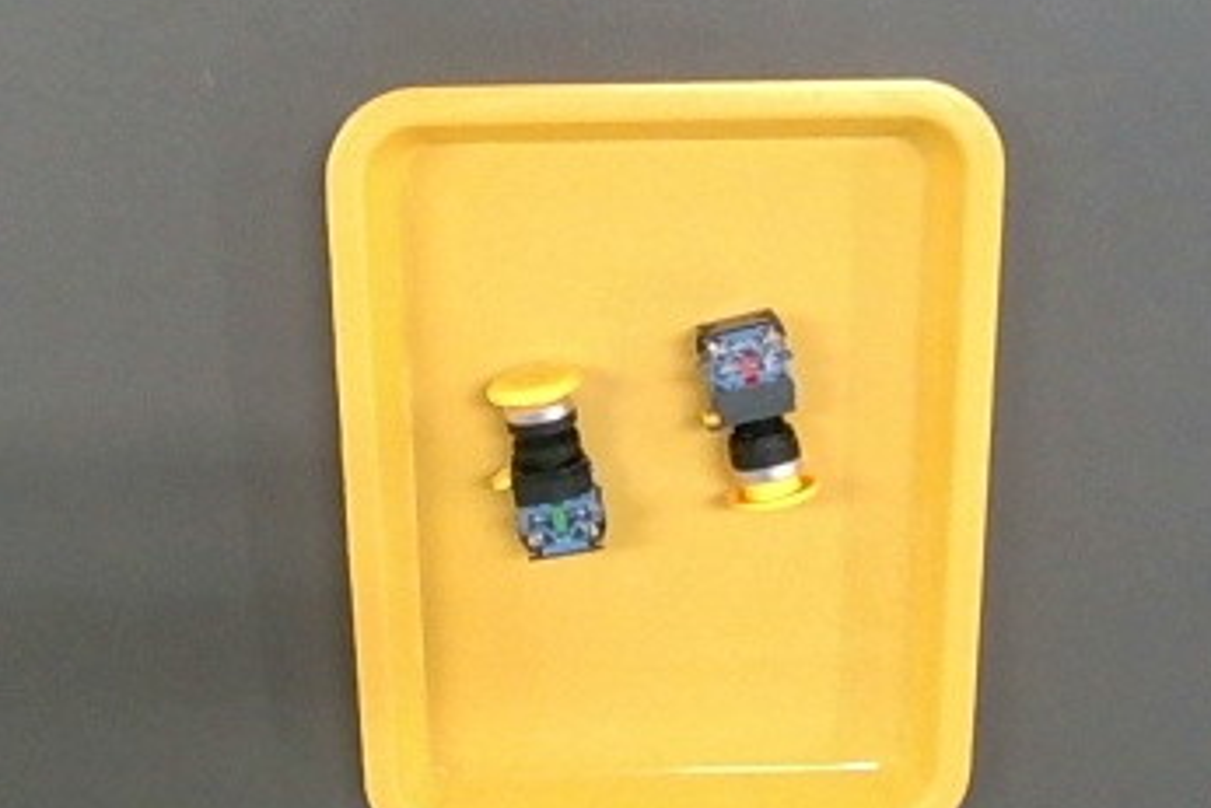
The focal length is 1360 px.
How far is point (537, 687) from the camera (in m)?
0.614
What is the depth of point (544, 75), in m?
0.550
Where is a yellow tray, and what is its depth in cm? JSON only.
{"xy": [733, 680], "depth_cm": 61.2}
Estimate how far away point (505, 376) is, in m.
0.574
